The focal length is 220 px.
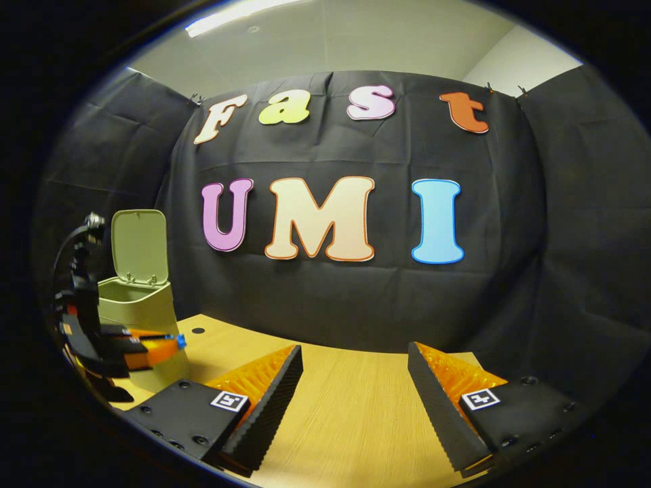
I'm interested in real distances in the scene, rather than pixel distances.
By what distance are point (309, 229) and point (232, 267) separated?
34.1 centimetres

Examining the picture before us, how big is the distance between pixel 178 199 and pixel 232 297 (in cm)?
59.0

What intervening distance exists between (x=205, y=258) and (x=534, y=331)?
1.276 meters

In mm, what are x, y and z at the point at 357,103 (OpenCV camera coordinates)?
(99, -609, 682)

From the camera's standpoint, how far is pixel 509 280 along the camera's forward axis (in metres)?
0.506

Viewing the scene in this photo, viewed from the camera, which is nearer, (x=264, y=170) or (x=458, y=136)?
(x=458, y=136)

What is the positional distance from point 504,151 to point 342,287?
2.503 ft

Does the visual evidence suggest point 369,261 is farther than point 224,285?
No

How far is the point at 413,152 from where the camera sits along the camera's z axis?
60.6 cm

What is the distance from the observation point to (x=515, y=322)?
0.491 m

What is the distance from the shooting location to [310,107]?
0.733 meters

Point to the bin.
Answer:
[140, 305]

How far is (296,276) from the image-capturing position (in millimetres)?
696

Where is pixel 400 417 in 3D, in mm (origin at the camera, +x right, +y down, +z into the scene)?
(139, 393, 298)

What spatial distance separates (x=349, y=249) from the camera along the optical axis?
644mm

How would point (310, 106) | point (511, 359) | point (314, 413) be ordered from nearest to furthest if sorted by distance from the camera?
point (314, 413), point (511, 359), point (310, 106)

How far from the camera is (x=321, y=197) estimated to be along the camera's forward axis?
26.79 inches

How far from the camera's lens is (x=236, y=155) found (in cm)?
79.3
